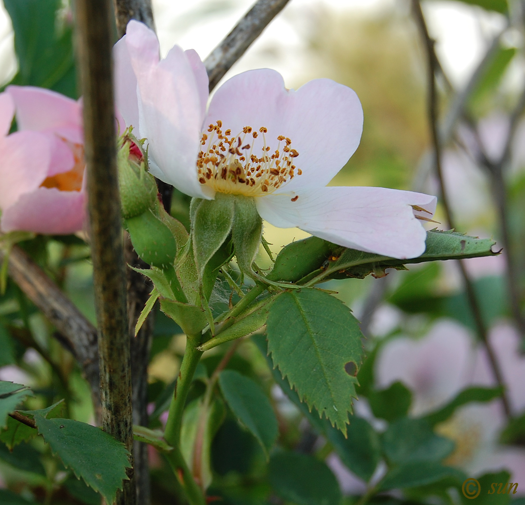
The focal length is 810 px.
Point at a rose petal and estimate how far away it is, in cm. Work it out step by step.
Location: (355, 217)
Edge pixels: (255, 204), (424, 229)
Span in pixels = sqrt((424 - 255)^2 + (229 - 204)^2) = 171 px
Actual span ≈ 2.5 cm
Distance = focal length * actual span / span in pixels = 810 * 2.5 / 171 = 11.8 cm
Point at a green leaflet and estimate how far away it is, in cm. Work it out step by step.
Location: (382, 263)
Edge pixels: (308, 281), (494, 241)
Span in pixels = sqrt((494 - 308)^2 + (281 - 241)^2) = 190 px
Actual span ≈ 2.8 cm
Distance = focal length * actual span / span in pixels = 810 * 2.8 / 190 = 11.9 cm
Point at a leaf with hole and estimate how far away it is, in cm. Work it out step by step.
Location: (317, 350)
Edge pixels: (295, 292), (345, 433)
Span in pixels = sqrt((345 - 295)^2 + (433 - 292)^2) = 150 px
Actual span ≈ 2.2 cm
Distance = focal length * actual span / span in pixels = 810 * 2.2 / 150 = 11.9 cm
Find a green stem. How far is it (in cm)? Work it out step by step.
Location: (182, 391)
Edge pixels: (169, 444), (195, 335)
Span in pixels = sqrt((195 - 169)^2 + (444 - 335)^2) = 112 px
Actual span ≈ 1.8 cm
Distance = focal length * actual span / span in pixels = 810 * 1.8 / 112 = 13.0 cm
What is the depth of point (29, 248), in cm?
17.7
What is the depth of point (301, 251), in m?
0.120
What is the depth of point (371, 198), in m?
0.121
